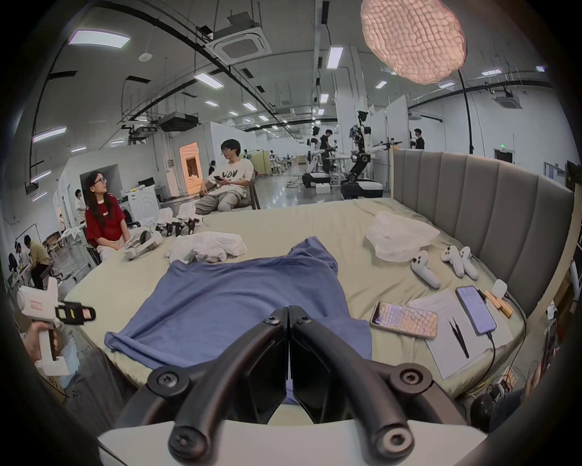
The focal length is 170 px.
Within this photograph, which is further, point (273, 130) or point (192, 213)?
point (273, 130)

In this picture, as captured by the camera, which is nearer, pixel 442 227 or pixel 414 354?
pixel 414 354

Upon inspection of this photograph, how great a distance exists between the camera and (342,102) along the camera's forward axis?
4.599 meters

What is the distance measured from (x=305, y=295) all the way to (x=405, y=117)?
2915 millimetres

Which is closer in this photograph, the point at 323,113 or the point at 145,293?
the point at 145,293

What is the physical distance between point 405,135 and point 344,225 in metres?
2.443

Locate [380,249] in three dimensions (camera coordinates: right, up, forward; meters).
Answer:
(0.280, -0.050, 0.497)

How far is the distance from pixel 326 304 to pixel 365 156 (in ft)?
8.918

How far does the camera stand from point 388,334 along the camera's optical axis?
27.4cm

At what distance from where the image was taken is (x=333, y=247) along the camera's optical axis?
61.2 centimetres

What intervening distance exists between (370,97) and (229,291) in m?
7.964

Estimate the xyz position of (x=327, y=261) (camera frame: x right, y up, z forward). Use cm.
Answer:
(11.3, -8.7, 52.8)

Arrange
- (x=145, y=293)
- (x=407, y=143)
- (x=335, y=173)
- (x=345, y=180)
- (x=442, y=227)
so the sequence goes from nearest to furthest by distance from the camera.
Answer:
(x=145, y=293) → (x=442, y=227) → (x=407, y=143) → (x=345, y=180) → (x=335, y=173)

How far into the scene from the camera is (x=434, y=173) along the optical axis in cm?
58.7

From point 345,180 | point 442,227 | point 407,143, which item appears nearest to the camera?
point 442,227

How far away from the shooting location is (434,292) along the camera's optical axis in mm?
335

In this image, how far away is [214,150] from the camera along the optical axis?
19.870 ft

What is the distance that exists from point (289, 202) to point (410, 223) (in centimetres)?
278.6

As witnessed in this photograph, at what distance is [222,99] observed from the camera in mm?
5498

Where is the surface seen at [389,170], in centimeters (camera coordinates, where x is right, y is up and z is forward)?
(199.9, 127.0, 299.6)

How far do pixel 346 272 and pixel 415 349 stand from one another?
0.287 m

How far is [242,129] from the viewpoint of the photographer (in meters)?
6.618

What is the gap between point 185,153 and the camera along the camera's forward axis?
614.0 cm
